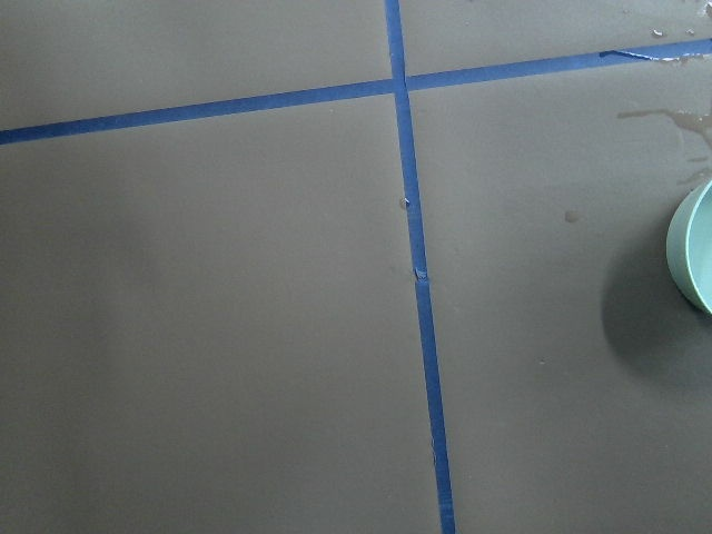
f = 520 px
Taking depth into account, the point at (709, 115) and the point at (472, 235) are 17.7 centimeters apart.
The point at (157, 220) appears at a camera distance of 36.7 centimeters.
The camera sees the point at (709, 115) at a depth of 34.6 centimeters.
The distance between the lens and the point at (561, 429) is 35.9 centimeters.
The point at (71, 28) is at a depth of 36.4 centimeters.
The z-distance from the camera to the point at (223, 446) is 37.0 centimeters.
